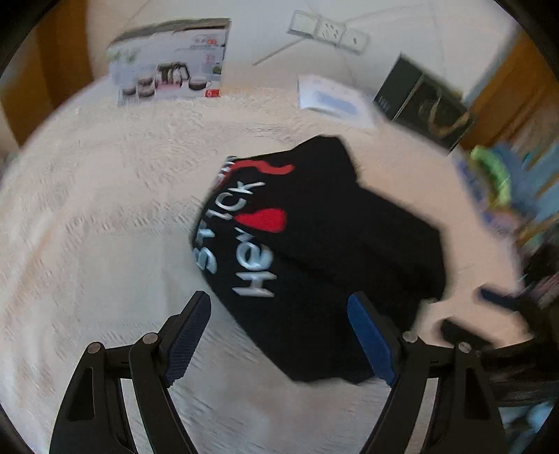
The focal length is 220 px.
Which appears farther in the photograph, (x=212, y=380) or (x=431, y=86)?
(x=431, y=86)

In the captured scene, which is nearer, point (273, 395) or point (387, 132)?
point (273, 395)

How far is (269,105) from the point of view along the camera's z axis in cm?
28.5

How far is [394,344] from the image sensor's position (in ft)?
0.219

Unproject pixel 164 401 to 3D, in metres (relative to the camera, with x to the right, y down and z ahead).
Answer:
(-0.034, 0.050, 0.042)

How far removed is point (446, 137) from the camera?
0.414 metres

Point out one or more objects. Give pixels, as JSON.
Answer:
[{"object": "crumpled black T-shirt", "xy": [325, 258]}, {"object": "lace tablecloth", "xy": [98, 217]}]

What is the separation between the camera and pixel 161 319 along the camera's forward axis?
0.140m

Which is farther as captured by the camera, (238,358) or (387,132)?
(387,132)

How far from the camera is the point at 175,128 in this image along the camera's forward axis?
0.743ft

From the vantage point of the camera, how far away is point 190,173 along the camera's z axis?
0.665ft

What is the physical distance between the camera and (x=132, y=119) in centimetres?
22.1

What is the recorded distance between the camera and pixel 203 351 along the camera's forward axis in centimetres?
13.9

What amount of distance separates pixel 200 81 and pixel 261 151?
0.590ft

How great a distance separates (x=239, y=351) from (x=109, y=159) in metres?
0.257

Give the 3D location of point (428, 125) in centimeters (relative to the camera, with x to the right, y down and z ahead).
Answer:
(38.8, -28.3, 39.6)

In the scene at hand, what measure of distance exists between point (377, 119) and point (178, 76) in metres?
0.377

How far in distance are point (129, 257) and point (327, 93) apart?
40.0 cm
